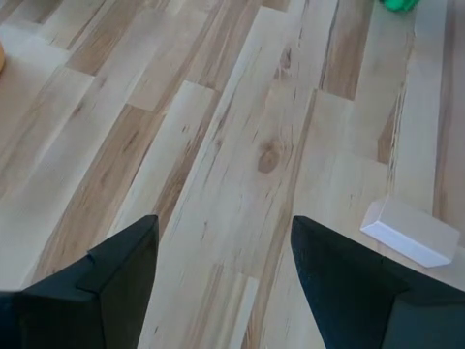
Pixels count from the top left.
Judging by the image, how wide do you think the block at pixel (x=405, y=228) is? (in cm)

4 cm

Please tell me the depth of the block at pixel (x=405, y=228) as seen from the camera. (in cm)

25 cm

